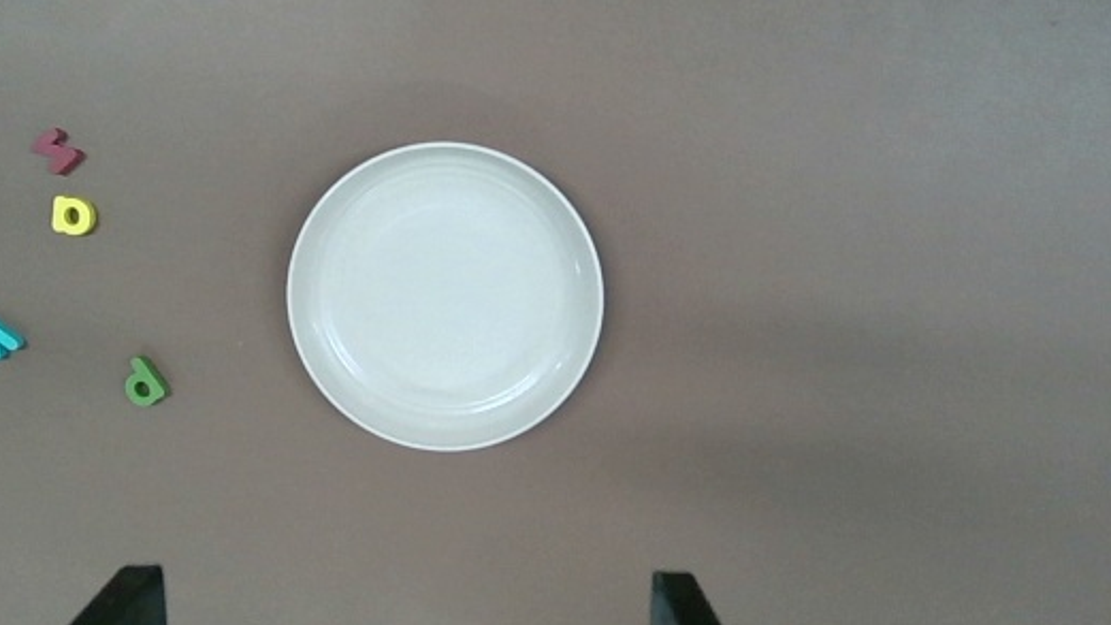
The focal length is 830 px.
For a two-finger grasp, how wide is the plate at (444,291)? Answer in a sentence.

The breadth of the plate at (444,291) is about 7.8 inches.

